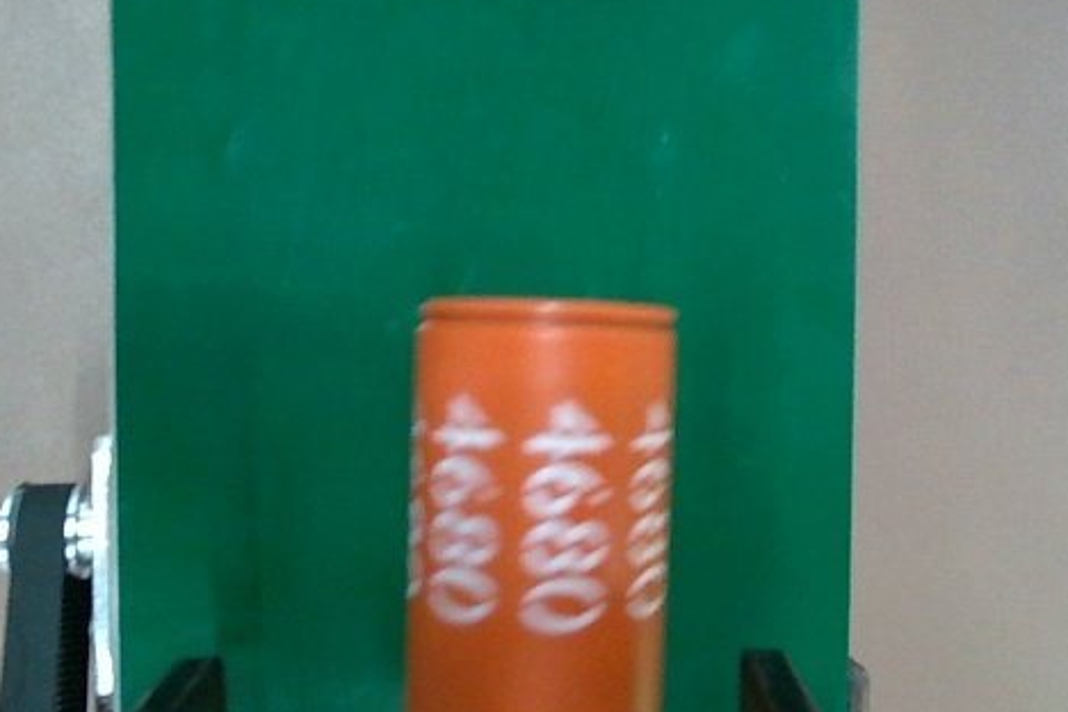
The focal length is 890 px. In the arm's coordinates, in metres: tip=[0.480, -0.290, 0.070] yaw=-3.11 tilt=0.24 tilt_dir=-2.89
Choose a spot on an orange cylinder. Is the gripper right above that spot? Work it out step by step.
Orange cylinder: at (544, 398)
Going straight down, the gripper lands at: (487, 675)
Error right in the picture ~ 0.004 m
Error up in the picture ~ 0.054 m
Picture right, in the arm's axes = (cos(yaw), sin(yaw)) = (cos(-3.11), sin(-3.11)) = (-1.000, -0.032)
Picture up, in the arm's axes = (-sin(yaw), cos(yaw)) = (0.032, -1.000)
Move = error right * picture right + error up * picture up = 0.004 * (-1.000, -0.032) + 0.054 * (0.032, -1.000) = (-0.002, -0.054) m
Goal = tip + move = (0.480, -0.290) + (-0.002, -0.054) = (0.478, -0.344) m
Distance to move = sqrt((-0.002)**2 + (-0.054)**2) = 0.054 m
Lined up (within 0.02 m)? 0.054 >= 0.02, so no
